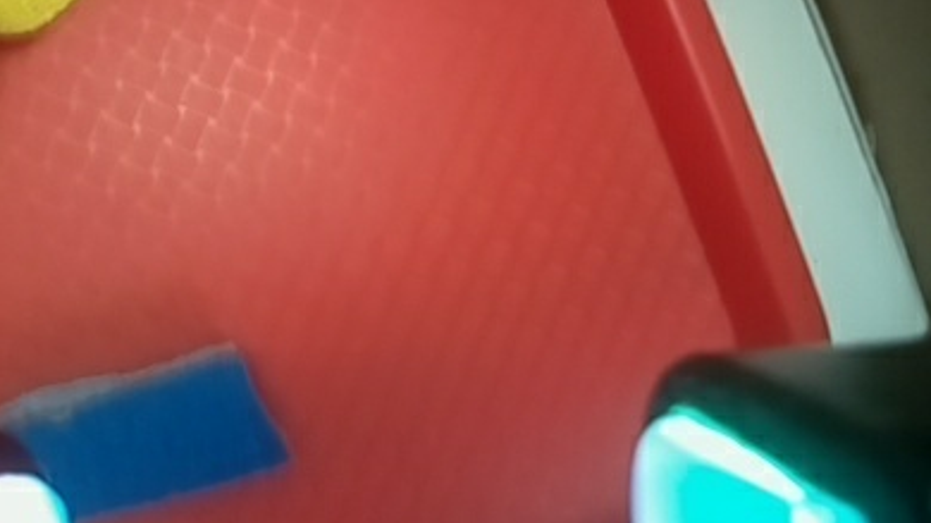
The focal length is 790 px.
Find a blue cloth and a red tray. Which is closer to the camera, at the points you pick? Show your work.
Blue cloth: at (170, 431), depth ≈ 17.6 cm
Red tray: at (344, 139), depth ≈ 19.7 cm
Compare the depths: 17.6 < 19.7
Closer to the camera: blue cloth
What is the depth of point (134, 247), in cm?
19.0
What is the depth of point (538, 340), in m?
0.203
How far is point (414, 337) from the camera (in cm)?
19.9
